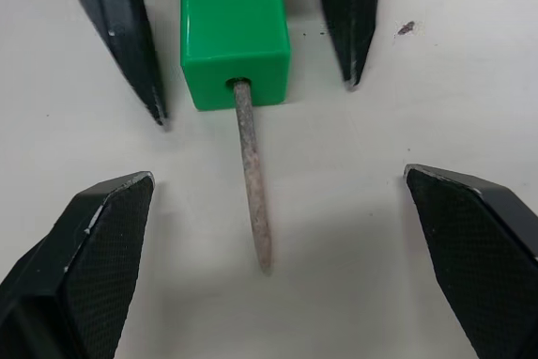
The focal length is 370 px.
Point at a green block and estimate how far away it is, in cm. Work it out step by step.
Position in the image: (233, 20)
Edges: (181, 44), (287, 35)
Span in pixels = sqrt((287 - 181)^2 + (44 - 35)^2) = 106 px
Real span ≈ 2.8 cm
Distance from the camera = focal length * real span / span in pixels = 370 * 2.8 / 106 = 9.8 cm
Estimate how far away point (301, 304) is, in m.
0.10
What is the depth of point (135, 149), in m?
0.12
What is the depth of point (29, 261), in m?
0.06
